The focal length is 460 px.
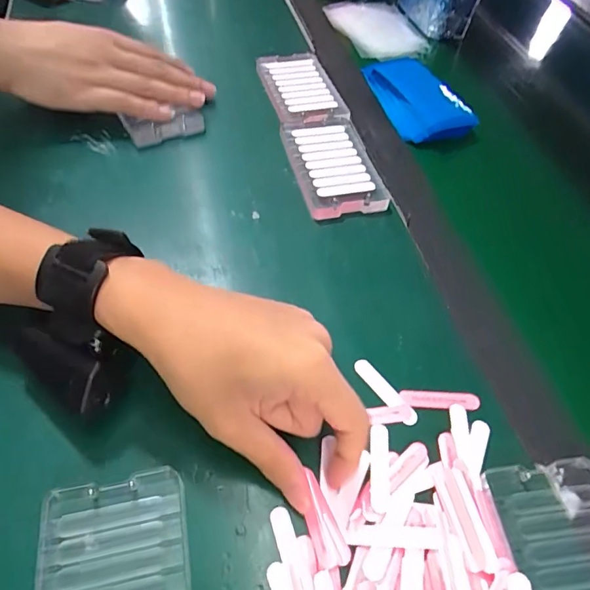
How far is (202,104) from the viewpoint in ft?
1.473

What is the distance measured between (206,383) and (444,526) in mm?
146

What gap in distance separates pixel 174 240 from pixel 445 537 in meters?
0.277

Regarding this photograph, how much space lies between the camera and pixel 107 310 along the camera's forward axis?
23.5cm

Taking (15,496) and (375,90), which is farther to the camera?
(375,90)

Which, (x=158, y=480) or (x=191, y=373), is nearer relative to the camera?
(x=191, y=373)

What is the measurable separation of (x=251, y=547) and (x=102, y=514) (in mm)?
77

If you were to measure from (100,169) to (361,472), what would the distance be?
33.4cm

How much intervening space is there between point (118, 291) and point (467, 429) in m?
0.219

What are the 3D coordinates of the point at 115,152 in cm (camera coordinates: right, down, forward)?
(-16.4, -13.0, 42.3)

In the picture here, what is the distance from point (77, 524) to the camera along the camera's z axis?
0.230 m

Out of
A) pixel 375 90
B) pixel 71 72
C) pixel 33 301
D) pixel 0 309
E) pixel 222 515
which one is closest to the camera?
pixel 222 515

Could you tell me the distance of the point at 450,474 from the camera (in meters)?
0.261

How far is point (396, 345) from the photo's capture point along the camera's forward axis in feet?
1.063

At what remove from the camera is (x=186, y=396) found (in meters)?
0.234

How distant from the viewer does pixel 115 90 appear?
0.418m

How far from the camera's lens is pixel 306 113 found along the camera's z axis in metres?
0.458

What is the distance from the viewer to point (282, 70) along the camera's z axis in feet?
1.666

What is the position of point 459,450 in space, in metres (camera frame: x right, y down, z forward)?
(0.097, 0.092, 0.273)

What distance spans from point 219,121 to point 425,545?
0.403m

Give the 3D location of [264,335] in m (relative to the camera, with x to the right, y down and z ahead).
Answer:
(-0.015, 0.020, 0.225)

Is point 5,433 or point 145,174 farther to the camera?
point 145,174

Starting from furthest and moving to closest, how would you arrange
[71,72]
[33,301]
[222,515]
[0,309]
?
1. [71,72]
2. [0,309]
3. [33,301]
4. [222,515]
